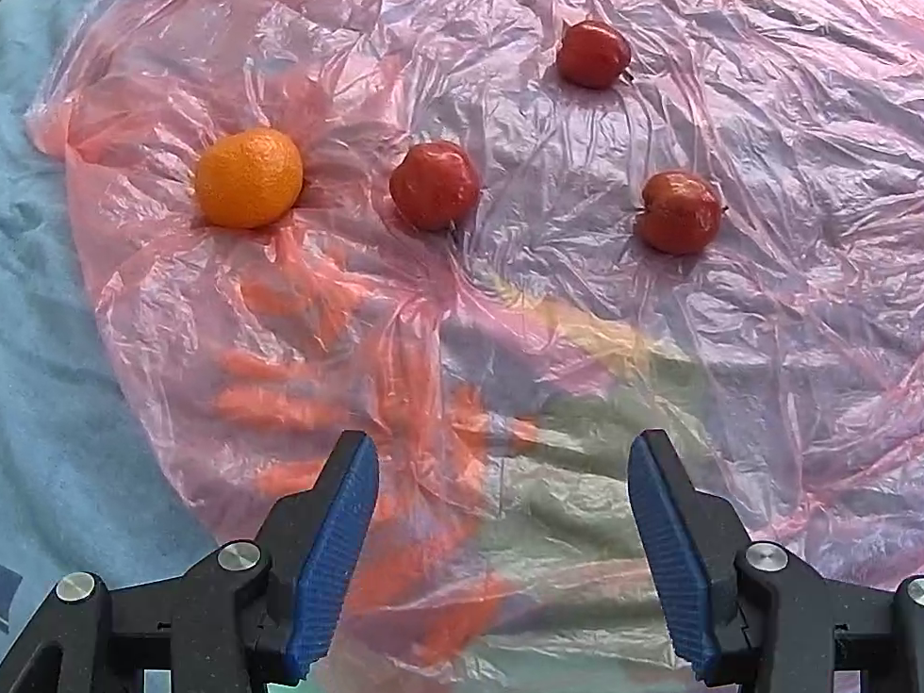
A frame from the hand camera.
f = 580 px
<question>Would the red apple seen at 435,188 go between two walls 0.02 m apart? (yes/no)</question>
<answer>No</answer>
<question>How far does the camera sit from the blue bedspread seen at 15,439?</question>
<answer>0.159 m</answer>
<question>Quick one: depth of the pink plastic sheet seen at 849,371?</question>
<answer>0.197 m</answer>
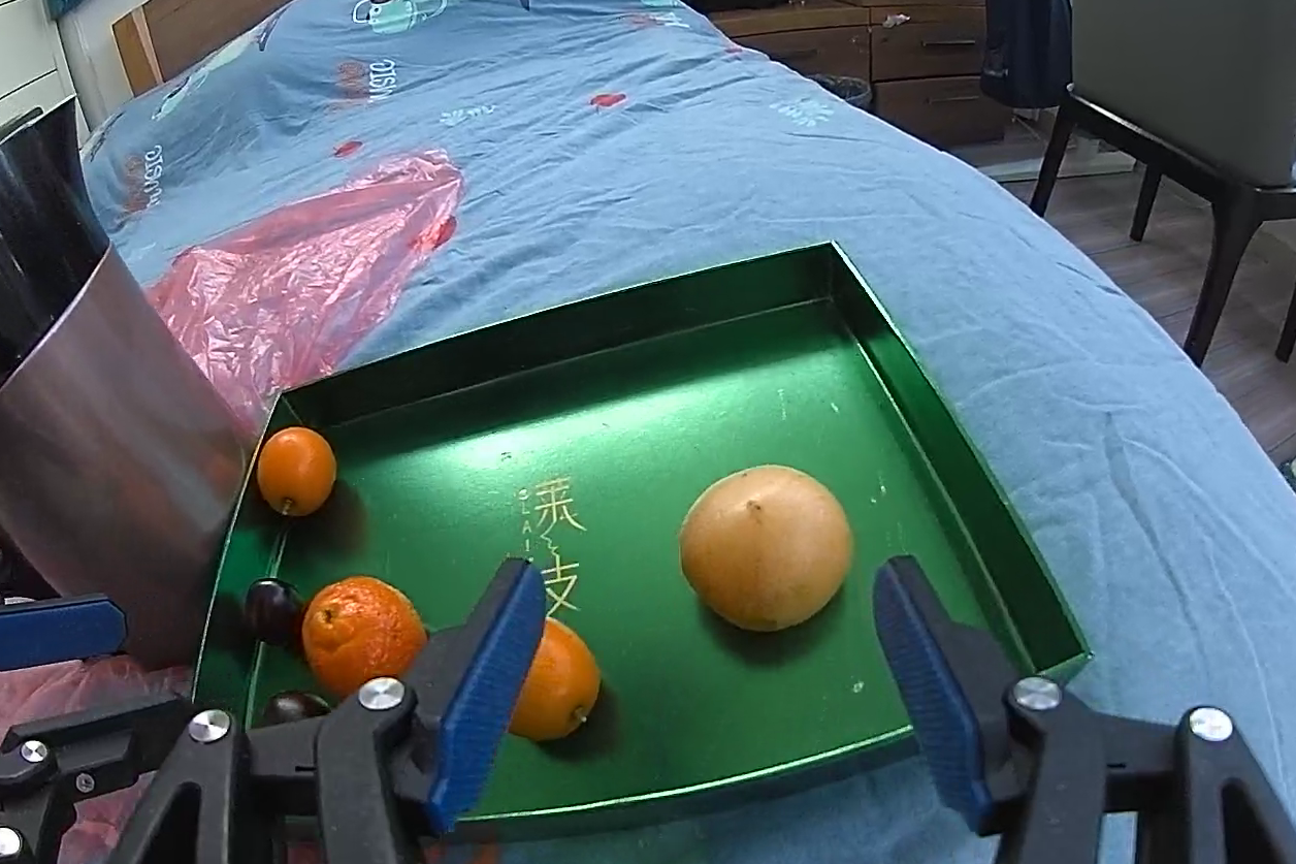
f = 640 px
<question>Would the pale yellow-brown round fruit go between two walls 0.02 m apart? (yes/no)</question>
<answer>No</answer>
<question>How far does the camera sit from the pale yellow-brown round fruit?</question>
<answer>0.177 m</answer>
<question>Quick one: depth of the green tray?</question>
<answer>0.270 m</answer>
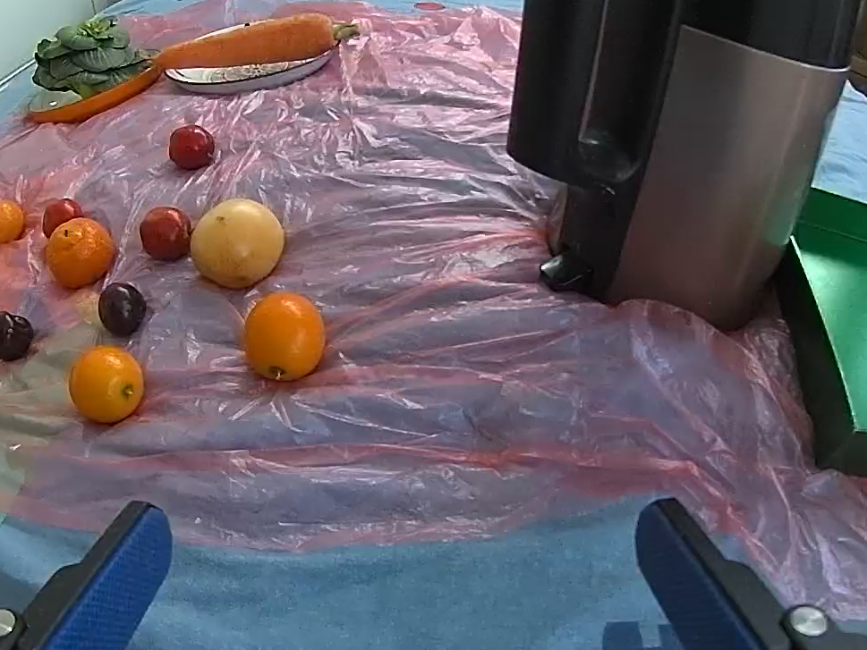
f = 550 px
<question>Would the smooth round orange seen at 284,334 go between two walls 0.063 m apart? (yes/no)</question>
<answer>Yes</answer>
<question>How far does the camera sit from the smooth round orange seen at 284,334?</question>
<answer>0.243 m</answer>
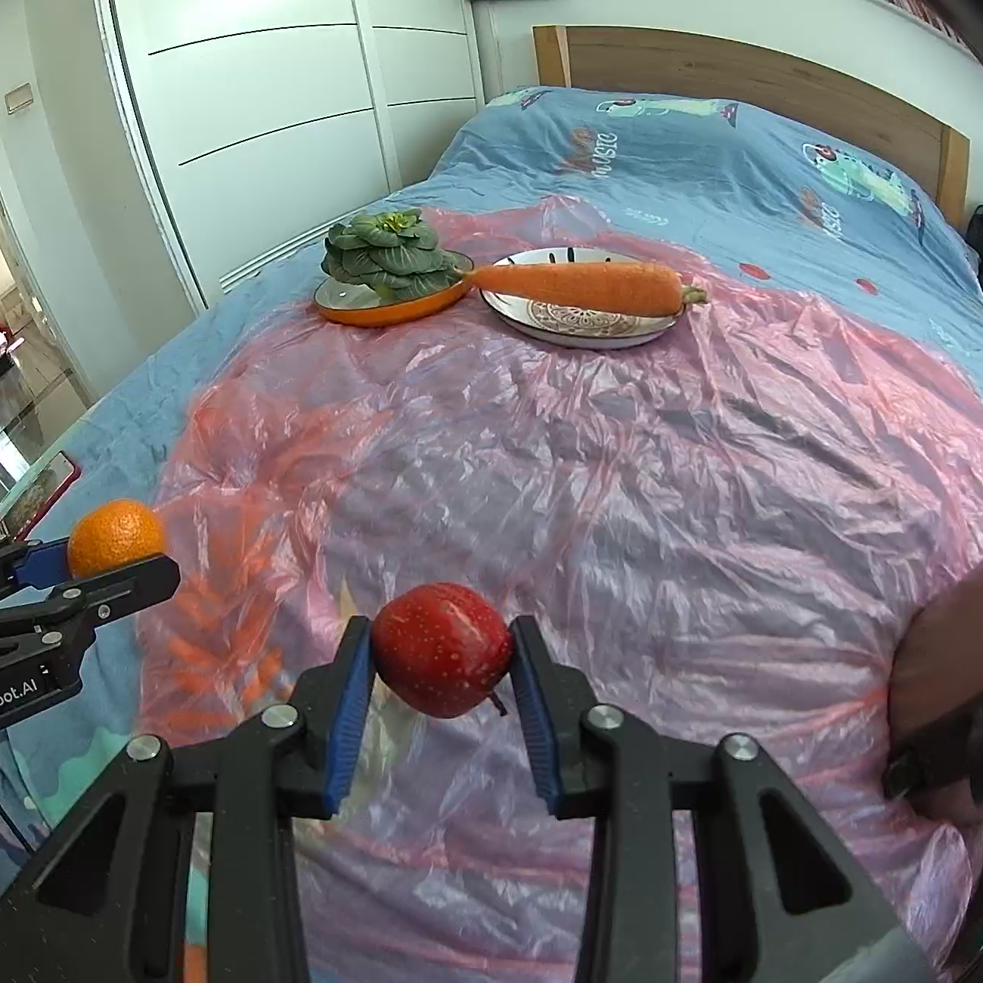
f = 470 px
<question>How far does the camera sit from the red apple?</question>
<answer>0.103 m</answer>
